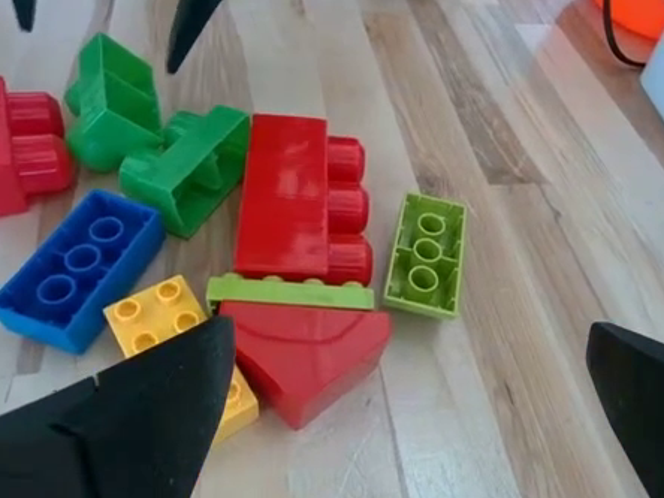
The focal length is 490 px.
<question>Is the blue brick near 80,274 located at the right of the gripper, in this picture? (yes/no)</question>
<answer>no</answer>
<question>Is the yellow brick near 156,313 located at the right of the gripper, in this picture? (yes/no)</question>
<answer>no</answer>
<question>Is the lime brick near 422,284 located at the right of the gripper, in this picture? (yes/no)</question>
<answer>yes</answer>
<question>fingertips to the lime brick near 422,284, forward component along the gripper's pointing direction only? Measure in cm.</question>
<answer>~10.4 centimetres</answer>
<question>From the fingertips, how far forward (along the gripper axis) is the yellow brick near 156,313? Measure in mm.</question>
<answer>~70 millimetres</answer>
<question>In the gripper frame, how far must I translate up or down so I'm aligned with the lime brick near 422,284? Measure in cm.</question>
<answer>3.3 centimetres down</answer>
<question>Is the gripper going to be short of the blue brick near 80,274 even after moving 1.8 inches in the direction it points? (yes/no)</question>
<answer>yes</answer>
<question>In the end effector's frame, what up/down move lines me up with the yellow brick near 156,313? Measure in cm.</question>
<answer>3.0 centimetres down</answer>
